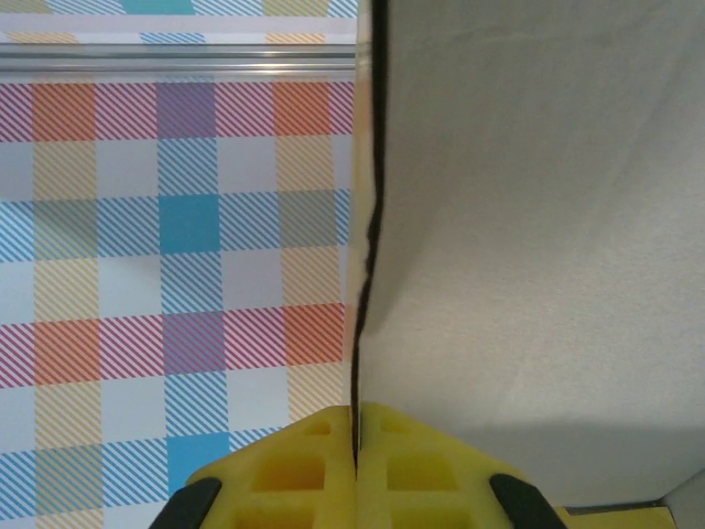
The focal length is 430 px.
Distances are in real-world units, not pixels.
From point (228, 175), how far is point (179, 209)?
8.8cm

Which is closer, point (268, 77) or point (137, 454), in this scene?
point (137, 454)

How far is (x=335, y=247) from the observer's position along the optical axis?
65.7 cm

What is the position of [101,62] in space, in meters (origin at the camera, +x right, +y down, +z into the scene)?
(-0.355, -0.295, 0.620)

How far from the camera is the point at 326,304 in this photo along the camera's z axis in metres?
0.648

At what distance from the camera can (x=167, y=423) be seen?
609 mm

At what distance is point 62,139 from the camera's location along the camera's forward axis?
2.052ft

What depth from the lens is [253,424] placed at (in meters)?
0.622

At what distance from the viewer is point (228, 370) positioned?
62.5cm

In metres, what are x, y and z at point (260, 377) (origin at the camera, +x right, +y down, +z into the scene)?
(-0.126, 0.162, 0.629)

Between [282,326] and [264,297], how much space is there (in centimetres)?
5.1

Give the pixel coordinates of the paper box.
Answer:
(529, 220)

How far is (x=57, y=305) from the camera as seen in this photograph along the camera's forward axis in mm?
608

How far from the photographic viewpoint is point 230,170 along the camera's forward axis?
650mm

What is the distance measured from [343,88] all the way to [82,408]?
1.989ft

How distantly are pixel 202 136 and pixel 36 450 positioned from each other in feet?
1.635
